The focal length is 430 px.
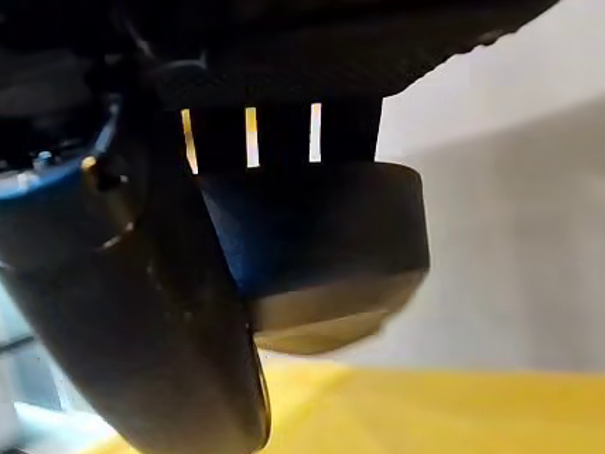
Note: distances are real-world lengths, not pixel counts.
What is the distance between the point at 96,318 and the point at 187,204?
0.022 meters

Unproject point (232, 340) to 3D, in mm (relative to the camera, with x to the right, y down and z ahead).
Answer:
(-13, 20, 75)

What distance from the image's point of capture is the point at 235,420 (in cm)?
8.4

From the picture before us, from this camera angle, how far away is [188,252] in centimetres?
6.3

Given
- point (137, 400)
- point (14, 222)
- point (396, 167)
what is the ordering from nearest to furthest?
point (14, 222), point (137, 400), point (396, 167)

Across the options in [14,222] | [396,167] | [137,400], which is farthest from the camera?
[396,167]

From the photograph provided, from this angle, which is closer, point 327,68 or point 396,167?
point 327,68

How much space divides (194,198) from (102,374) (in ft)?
0.111

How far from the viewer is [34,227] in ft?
0.168

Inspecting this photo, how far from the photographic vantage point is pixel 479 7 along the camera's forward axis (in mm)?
56

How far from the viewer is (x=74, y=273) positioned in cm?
5.5

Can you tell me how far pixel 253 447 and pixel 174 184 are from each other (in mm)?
65

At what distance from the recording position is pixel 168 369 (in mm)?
69

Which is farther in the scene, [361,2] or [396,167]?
[396,167]

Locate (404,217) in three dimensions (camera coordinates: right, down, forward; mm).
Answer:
(21, -2, 95)

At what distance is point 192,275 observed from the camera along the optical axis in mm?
64

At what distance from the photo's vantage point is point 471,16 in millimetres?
57

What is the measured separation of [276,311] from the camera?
8.2 cm

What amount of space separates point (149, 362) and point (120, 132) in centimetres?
3.8

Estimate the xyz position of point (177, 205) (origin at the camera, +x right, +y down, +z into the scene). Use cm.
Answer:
(-1.8, -0.3, 6.1)

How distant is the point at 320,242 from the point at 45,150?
52mm

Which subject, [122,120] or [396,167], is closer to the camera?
[122,120]
